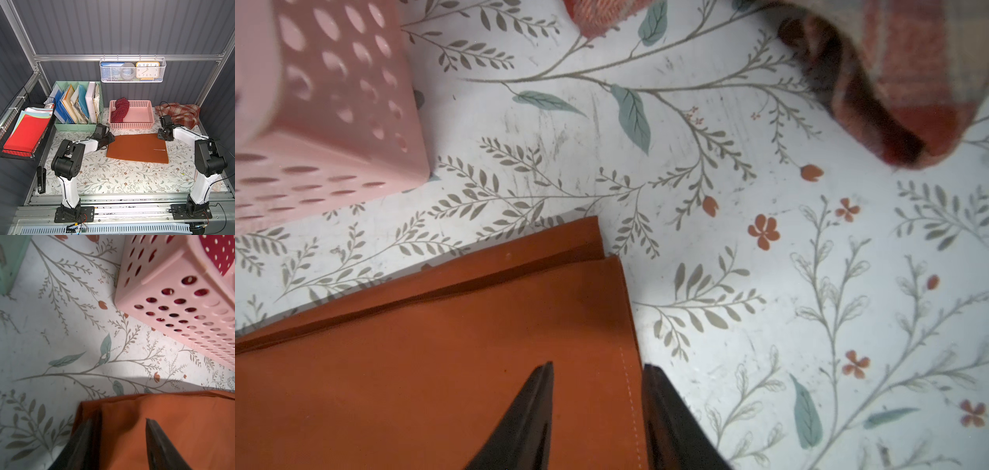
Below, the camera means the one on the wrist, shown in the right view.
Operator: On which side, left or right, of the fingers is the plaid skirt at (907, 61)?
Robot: Right.
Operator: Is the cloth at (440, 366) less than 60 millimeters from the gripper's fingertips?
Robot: no
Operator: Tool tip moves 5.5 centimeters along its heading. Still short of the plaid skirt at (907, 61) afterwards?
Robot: yes
